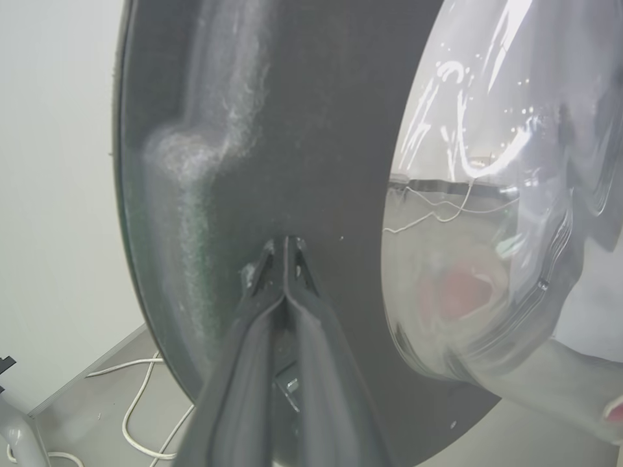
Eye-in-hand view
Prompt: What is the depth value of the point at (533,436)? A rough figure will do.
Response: 0.50 m

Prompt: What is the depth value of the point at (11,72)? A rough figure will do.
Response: 0.50 m

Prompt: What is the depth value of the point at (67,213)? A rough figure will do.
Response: 0.63 m

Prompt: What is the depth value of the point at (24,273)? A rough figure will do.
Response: 0.59 m

